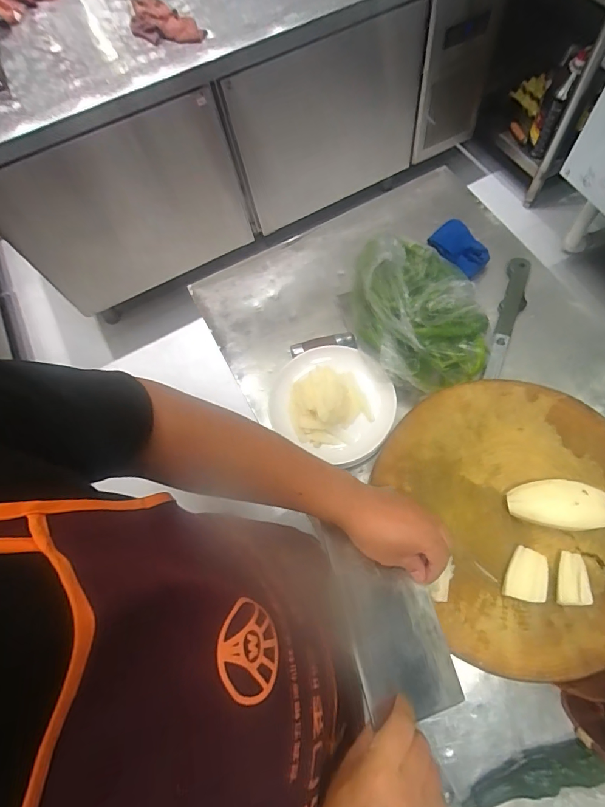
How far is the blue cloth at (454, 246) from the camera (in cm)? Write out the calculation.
Edges: (438, 228), (485, 269)
Real size ≈ 11.7 cm
Size in pixels = sqrt((485 - 438)^2 + (269 - 228)^2) = 62 px
Focal length ≈ 410 px
Depth = focal length * real size / size in pixels = 410 * 11.7 / 62 = 77.4 cm
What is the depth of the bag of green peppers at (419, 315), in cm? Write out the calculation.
Edges: (419, 243), (419, 391)
Real size ≈ 24.0 cm
Size in pixels = 391 - 243 = 148 px
Depth = focal length * real size / size in pixels = 410 * 24.0 / 148 = 66.5 cm
